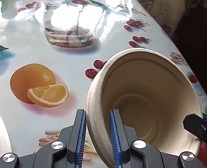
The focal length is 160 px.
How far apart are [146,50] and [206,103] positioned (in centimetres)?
27.4

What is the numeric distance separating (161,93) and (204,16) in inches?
37.77

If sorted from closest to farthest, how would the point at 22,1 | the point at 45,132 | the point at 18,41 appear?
1. the point at 45,132
2. the point at 18,41
3. the point at 22,1

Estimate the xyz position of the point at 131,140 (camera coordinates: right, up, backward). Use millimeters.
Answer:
(16, -33, -88)

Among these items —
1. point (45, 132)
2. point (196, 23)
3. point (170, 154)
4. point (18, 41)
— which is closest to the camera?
point (170, 154)

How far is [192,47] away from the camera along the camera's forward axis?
92.9 centimetres

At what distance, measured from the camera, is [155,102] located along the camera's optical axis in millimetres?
187

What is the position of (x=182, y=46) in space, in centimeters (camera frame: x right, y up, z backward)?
(54.8, 25.0, -98.6)

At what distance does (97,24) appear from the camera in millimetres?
330

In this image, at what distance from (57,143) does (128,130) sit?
0.045 metres

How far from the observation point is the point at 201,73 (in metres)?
0.896

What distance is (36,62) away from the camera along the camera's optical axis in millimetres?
222

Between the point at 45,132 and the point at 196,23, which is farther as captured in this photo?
the point at 196,23

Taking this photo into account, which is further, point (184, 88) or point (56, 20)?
point (56, 20)

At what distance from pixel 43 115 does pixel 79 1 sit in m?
0.307

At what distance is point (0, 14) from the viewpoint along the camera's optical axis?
0.240 m

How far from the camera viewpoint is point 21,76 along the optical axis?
0.199 m

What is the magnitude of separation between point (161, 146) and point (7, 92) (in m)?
0.201

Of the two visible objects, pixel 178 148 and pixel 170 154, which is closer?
pixel 170 154

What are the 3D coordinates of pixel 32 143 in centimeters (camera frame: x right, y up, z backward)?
(-8.1, -7.0, -16.3)

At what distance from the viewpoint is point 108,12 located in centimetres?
38.0

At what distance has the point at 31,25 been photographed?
0.842 ft

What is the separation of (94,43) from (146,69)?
150mm
